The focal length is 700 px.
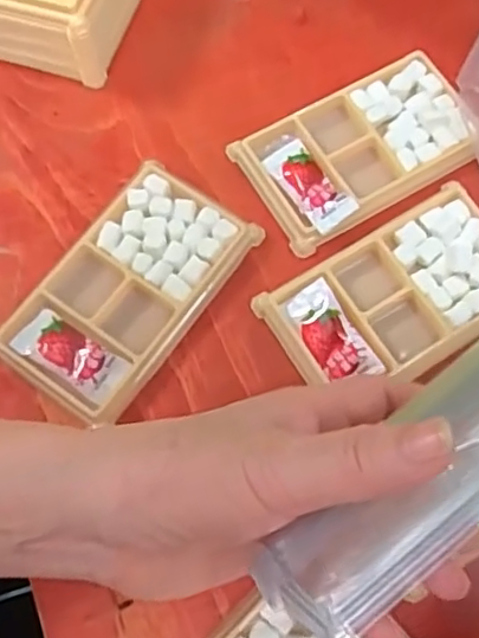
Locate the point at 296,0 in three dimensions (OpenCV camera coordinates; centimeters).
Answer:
(3.6, -20.2, 43.3)

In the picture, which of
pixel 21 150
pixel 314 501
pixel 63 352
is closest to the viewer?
pixel 314 501

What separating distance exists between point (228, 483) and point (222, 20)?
31.8 centimetres

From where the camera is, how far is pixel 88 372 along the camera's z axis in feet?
1.146

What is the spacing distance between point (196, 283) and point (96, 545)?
0.500ft

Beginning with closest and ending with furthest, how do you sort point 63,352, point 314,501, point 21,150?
point 314,501 → point 63,352 → point 21,150

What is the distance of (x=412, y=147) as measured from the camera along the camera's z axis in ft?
1.281

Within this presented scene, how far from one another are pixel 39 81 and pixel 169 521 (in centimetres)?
30.0

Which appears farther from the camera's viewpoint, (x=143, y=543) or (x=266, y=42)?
(x=266, y=42)

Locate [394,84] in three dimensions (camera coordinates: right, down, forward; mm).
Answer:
(91, -138, 402)

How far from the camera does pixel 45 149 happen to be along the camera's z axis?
0.401 m

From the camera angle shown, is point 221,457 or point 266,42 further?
point 266,42

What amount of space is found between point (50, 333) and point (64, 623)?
0.135 metres

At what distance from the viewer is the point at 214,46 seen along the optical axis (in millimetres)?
426

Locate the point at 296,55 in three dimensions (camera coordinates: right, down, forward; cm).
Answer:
(3.5, -16.5, 42.7)

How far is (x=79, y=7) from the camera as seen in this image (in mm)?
368

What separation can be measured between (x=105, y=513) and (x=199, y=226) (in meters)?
0.178

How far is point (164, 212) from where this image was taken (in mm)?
377

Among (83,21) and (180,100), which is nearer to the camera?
(83,21)

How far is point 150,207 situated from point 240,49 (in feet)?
0.422

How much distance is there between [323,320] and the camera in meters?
0.358

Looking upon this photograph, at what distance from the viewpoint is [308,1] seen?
0.434 metres

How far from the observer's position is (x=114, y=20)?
412mm
